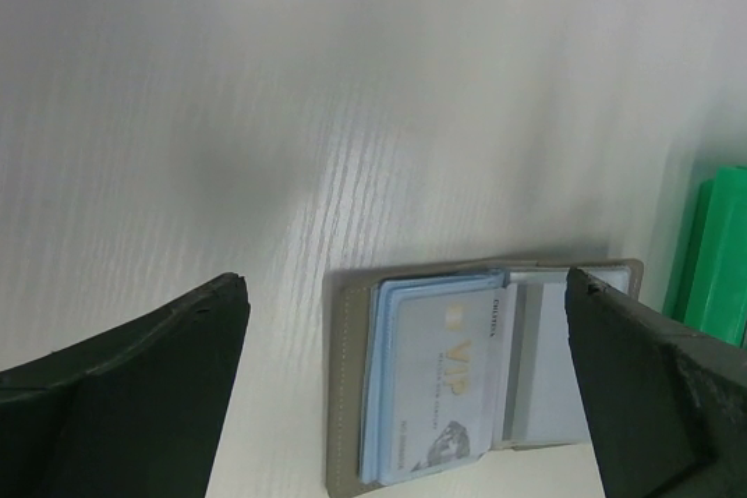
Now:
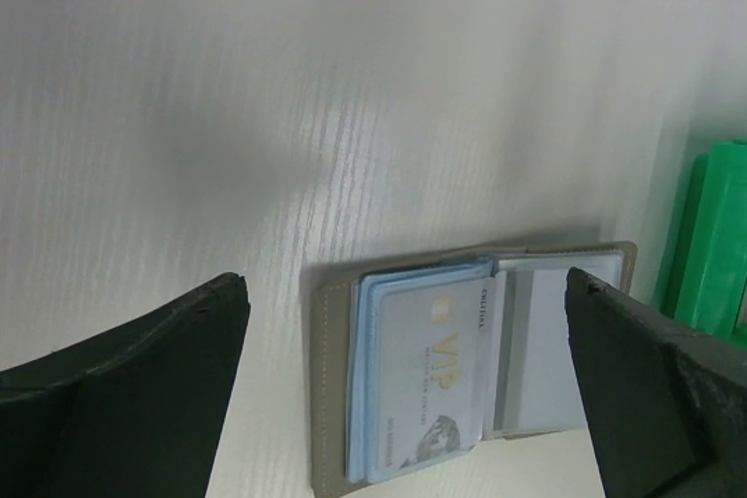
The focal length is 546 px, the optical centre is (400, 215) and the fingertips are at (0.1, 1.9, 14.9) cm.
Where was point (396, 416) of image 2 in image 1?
[409, 419]
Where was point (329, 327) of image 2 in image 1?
[349, 329]
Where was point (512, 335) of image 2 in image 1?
[522, 345]
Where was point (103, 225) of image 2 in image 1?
[146, 224]
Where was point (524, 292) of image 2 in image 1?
[534, 304]
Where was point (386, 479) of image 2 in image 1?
[398, 481]
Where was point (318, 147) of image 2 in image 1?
[344, 159]
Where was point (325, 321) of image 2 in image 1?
[345, 323]
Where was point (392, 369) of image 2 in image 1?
[406, 373]
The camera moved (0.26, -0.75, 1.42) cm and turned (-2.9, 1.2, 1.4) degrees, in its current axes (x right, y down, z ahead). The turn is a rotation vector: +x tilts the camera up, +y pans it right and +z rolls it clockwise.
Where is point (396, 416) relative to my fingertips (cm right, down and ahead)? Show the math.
Match in image 1: (409, 419)
Lens distortion: small
Without the rotation = (409, 419) rotated by (2.9, -1.2, -1.4) degrees = (402, 388)
Disparity in y = 388 - 416 = -28 px
Pixels from centre = 388 - 215 = 173 px
Depth = (focal length × move down - pixels from centre × move ahead) / disparity = (546 × (-0.75) - 173 × 1.42) / (-28) = (-409.5 - 245.66) / (-28) = -655.16 / (-28) = 23.4 cm
Right of the camera = (x - centre x) × depth / focal length = (396 - 400) × 23.4 / 546 = -0.2 cm
Down from the camera = (y - centre y) × depth / focal length = (416 - 215) × 23.4 / 546 = 8.6 cm
From the fingertips = (right, down, depth) - fingertips = (-0.2, 8.6, 23.4) - (0.1, 1.9, 14.9) = (-0.3, 6.7, 8.5) cm
Between the fingers? no
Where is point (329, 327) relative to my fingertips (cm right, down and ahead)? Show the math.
Match in image 1: (349, 329)
Lens distortion: small
Without the rotation = (349, 329) rotated by (2.9, -1.2, -1.4) degrees = (340, 302)
Disparity in y = 302 - 327 = -25 px
Pixels from centre = 302 - 215 = 87 px
Depth = (focal length × move down - pixels from centre × move ahead) / disparity = (546 × (-0.75) - 87 × 1.42) / (-25) = (-409.5 - 123.54) / (-25) = -533.04 / (-25) = 21.3 cm
Right of the camera = (x - centre x) × depth / focal length = (329 - 400) × 21.3 / 546 = -2.8 cm
Down from the camera = (y - centre y) × depth / focal length = (327 - 215) × 21.3 / 546 = 4.4 cm
From the fingertips = (right, down, depth) - fingertips = (-2.8, 4.4, 21.3) - (0.1, 1.9, 14.9) = (-2.9, 2.5, 6.4) cm
Between the fingers? no
